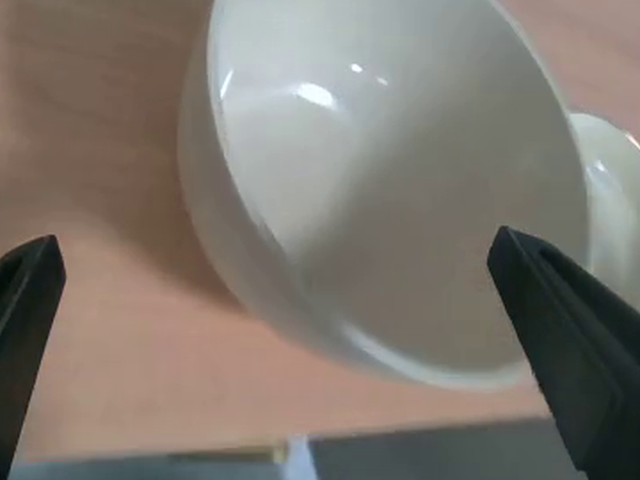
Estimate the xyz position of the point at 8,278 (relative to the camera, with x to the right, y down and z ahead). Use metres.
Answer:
(-0.057, 0.007, 0.099)

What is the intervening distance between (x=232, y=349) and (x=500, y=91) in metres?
0.135

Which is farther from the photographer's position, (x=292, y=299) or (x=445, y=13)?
(x=445, y=13)

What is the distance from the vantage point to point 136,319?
17.4 centimetres

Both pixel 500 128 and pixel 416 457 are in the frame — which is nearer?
pixel 500 128

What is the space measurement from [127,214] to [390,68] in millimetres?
113

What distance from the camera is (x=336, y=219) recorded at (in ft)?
0.751

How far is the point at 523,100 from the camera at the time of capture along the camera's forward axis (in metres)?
0.222

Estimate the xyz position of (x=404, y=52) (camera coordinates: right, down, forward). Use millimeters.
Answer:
(30, -69, 222)

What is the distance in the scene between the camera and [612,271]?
0.360 m

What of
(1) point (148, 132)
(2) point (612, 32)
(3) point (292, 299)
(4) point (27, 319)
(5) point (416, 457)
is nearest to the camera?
(4) point (27, 319)

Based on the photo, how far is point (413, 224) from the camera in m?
0.228

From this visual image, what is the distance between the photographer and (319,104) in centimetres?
22.8

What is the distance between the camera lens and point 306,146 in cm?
22.6

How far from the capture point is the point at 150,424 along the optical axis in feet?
0.546

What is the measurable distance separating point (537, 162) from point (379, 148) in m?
0.057

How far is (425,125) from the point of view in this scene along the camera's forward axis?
0.762ft

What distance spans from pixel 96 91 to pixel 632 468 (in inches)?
7.17

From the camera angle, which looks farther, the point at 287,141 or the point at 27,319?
the point at 287,141

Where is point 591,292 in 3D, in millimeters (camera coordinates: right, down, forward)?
(47, 9, 107)

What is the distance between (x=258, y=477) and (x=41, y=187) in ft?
3.120

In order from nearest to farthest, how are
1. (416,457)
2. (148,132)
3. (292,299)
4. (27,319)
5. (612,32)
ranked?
(27,319) < (292,299) < (148,132) < (612,32) < (416,457)

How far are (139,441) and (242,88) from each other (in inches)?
4.94
